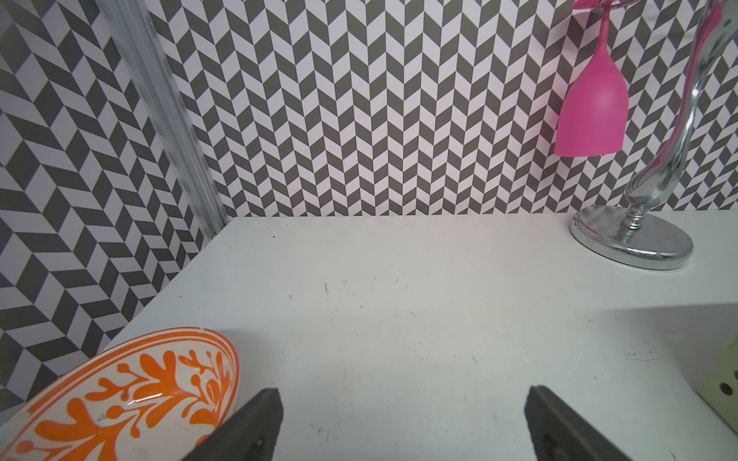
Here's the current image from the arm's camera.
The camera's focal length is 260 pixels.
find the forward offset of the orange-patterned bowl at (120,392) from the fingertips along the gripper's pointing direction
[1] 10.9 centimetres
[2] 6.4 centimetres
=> [2]
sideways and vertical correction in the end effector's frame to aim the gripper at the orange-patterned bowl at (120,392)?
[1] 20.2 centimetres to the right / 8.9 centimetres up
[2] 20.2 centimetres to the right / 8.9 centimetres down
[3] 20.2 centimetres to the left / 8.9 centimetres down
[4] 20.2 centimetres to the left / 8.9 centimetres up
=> [3]
